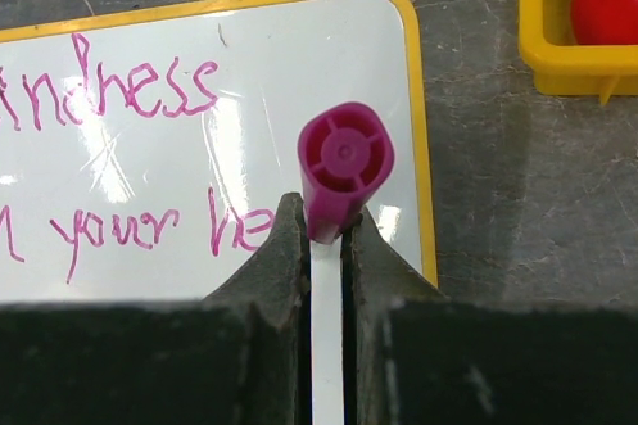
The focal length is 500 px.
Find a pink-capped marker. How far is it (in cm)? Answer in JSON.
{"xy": [344, 145], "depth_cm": 6.9}
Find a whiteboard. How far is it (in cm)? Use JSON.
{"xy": [113, 156], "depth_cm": 23.7}
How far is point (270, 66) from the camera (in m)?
0.211
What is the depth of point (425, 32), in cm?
35.1
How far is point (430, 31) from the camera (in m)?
0.351
